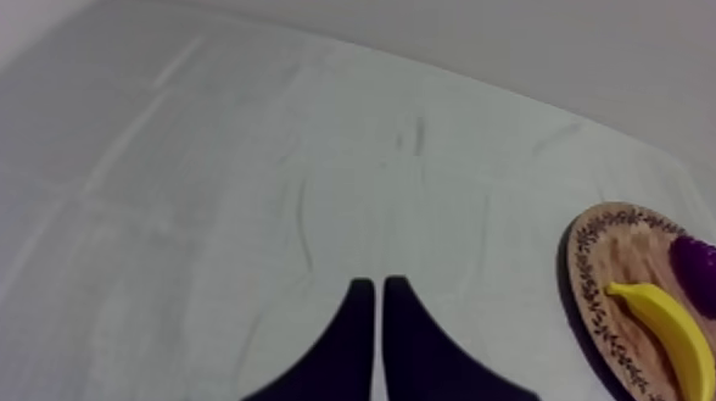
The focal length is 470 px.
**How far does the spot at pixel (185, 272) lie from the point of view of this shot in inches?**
The camera is 12.9 in from the spot at pixel (185, 272).

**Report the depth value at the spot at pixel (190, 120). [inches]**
Roughly 17.7 in from the viewpoint.

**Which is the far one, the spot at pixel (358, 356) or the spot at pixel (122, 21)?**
The spot at pixel (122, 21) is the more distant one.

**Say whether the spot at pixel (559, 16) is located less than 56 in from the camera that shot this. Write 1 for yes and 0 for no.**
1

